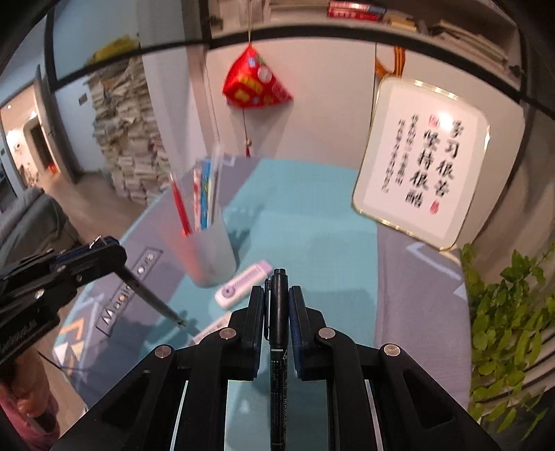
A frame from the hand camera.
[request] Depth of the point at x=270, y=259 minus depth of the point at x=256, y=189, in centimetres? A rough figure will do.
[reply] -11 centimeters
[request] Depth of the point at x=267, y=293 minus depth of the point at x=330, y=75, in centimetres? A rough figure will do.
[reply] -32 centimeters
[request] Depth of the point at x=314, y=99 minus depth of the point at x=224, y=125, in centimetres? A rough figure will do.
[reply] -16 centimeters
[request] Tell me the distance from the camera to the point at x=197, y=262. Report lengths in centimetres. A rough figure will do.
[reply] 22 centimeters
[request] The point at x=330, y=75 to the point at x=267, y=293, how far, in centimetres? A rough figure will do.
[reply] 59 centimeters
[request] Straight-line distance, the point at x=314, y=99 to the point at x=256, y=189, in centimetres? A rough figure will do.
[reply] 36 centimeters
